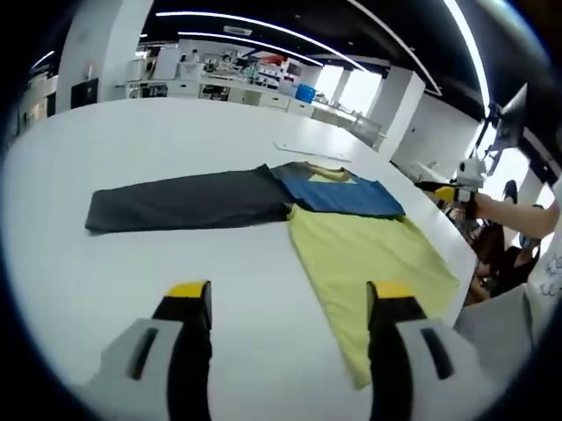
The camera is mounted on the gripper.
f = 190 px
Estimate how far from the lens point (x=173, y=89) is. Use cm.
Point (x=173, y=89) is at a depth of 153.8 cm.

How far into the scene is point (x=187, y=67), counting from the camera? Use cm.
In camera coordinates, point (x=187, y=67) has a depth of 146.8 cm.

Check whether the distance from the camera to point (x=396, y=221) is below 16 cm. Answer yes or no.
No.

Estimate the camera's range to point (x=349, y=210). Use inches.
Along the camera's viewing axis, point (x=349, y=210) is 13.5 in out.

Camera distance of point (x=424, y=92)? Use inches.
From the viewpoint of this photo, point (x=424, y=92) is 134.3 in away.

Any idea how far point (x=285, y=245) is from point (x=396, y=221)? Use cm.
The actual distance between point (x=285, y=245) and point (x=396, y=221) is close to 30.4 cm.

